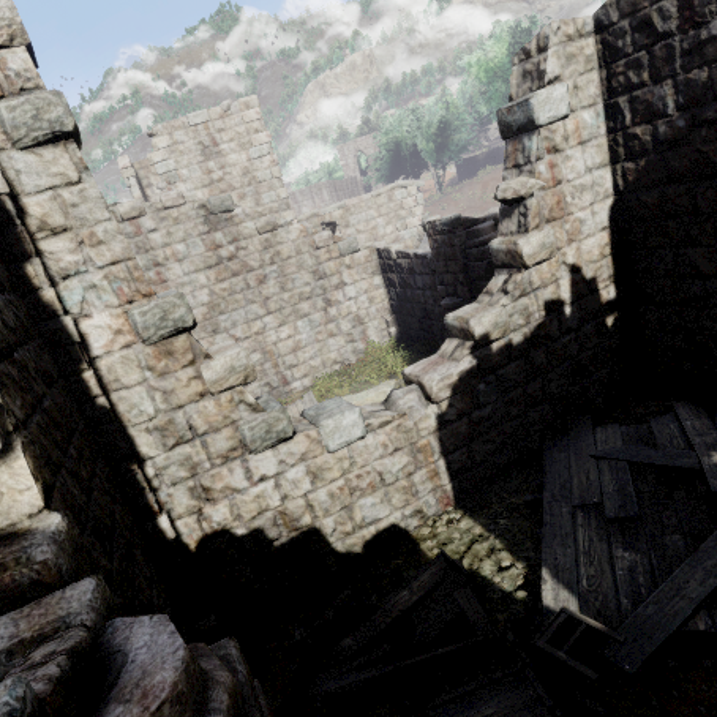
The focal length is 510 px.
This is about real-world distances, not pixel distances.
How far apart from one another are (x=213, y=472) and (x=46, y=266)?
3215 mm

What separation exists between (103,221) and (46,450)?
3173 millimetres

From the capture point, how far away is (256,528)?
6.97 m

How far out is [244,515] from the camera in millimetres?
6871

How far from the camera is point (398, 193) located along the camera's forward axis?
22669 mm

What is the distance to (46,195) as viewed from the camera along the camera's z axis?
18.0 feet

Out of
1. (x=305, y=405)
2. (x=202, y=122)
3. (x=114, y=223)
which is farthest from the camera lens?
(x=202, y=122)

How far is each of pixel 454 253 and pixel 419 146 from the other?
1870 inches

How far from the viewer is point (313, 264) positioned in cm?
1646

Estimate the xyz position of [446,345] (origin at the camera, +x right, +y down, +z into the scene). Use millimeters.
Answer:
(1449, -205, 8629)

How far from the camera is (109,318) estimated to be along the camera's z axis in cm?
589

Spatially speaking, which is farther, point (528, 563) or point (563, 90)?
point (563, 90)

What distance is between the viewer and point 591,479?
750 centimetres

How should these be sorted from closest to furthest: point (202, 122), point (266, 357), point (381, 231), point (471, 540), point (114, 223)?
point (114, 223) → point (471, 540) → point (266, 357) → point (202, 122) → point (381, 231)

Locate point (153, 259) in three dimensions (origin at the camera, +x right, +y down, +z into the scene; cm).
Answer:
(-593, -283, 1443)

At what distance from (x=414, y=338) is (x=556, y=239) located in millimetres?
8826

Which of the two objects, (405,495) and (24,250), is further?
(405,495)

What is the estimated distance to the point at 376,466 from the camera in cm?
764

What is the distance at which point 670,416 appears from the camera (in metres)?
8.33

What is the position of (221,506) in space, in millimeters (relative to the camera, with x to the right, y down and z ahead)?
(-1884, 2036, 6721)

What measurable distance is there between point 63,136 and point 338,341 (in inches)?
478

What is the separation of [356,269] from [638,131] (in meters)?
9.94

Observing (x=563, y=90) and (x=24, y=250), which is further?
(x=563, y=90)
